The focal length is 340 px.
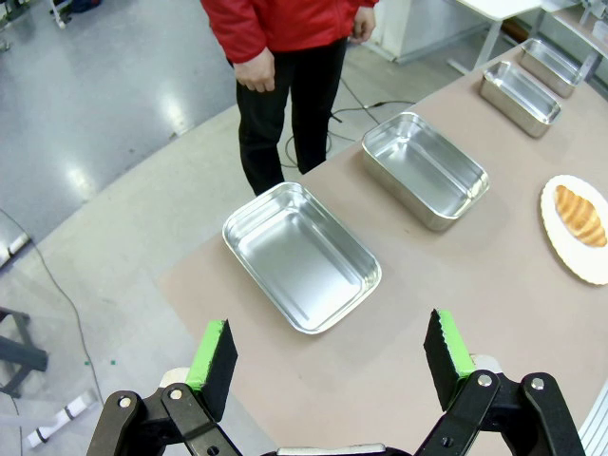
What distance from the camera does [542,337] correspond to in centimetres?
40.7

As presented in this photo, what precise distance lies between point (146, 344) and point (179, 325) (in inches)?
6.38

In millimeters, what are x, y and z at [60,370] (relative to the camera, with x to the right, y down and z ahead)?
(-1069, 600, 1160)

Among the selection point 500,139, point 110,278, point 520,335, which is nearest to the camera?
point 520,335

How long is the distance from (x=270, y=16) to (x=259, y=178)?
724 mm

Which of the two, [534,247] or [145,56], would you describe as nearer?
[534,247]

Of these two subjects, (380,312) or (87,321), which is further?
(87,321)

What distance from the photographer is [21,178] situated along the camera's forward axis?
64.57 inches

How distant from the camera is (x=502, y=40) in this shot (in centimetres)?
249.5

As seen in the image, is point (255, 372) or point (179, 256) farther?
point (179, 256)

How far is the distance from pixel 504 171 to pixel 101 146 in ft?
6.513

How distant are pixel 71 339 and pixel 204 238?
779 mm

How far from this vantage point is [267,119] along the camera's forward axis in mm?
1005

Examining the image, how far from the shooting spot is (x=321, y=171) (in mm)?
529

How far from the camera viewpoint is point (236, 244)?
17.77 inches

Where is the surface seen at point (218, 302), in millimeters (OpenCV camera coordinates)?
(-112, 90, 434)

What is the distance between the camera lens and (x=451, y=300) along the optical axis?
437 millimetres

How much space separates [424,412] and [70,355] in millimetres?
1467

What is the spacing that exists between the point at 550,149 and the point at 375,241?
46.5 cm

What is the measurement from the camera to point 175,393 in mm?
91

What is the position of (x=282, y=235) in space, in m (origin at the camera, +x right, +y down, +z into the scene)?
(-0.030, 0.003, 0.479)

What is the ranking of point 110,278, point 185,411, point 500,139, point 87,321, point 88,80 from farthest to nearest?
1. point 88,80
2. point 110,278
3. point 87,321
4. point 500,139
5. point 185,411

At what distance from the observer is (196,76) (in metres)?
1.981
